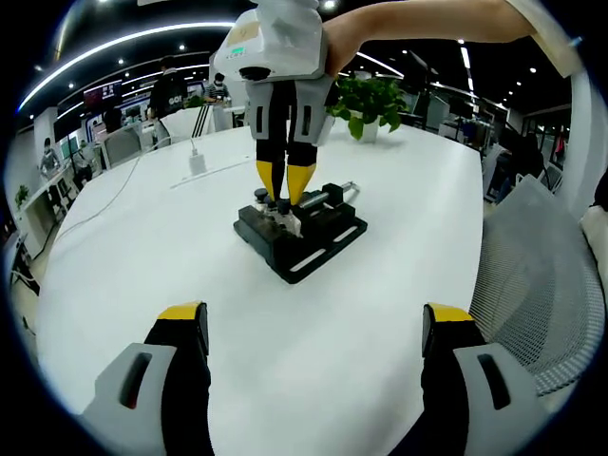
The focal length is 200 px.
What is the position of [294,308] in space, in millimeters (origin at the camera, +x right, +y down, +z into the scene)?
(-18, 85, 182)

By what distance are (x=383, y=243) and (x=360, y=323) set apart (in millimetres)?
127

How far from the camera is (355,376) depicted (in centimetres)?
12.6

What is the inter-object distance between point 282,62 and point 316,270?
20.2cm

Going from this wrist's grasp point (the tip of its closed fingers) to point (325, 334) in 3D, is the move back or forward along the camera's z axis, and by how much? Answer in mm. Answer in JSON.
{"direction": "forward", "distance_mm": 44}

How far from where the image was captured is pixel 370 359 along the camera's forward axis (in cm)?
13.9

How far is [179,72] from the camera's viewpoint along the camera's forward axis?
149.8cm

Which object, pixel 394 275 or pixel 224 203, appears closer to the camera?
pixel 394 275

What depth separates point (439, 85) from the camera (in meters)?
3.787

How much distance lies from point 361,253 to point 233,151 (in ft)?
1.812

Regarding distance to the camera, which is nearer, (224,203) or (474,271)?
(474,271)

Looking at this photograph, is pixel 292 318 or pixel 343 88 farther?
pixel 343 88

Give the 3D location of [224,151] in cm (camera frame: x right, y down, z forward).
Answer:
(-29.9, -23.8, 61.3)

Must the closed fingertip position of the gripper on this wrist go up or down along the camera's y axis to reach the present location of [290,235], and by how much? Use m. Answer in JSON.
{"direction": "up", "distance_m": 0.044}

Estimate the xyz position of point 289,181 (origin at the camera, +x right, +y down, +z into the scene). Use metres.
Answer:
(-0.022, -0.037, 0.188)

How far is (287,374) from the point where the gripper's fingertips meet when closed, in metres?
0.071

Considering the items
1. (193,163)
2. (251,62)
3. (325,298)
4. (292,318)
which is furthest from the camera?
(193,163)

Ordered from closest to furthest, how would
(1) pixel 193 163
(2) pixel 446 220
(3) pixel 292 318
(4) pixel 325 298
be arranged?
(3) pixel 292 318, (4) pixel 325 298, (2) pixel 446 220, (1) pixel 193 163

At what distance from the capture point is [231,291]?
0.630ft

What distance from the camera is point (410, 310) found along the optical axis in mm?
178

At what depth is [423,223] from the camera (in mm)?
308

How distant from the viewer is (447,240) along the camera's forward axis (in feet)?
0.895

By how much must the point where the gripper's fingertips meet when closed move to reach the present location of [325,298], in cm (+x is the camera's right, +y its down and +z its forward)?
(1.0, 2.0, 7.7)

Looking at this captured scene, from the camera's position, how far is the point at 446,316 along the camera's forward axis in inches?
3.12

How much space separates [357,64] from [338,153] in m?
5.809

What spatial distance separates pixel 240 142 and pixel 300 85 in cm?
64.7

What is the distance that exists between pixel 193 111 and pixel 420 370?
4.410 ft
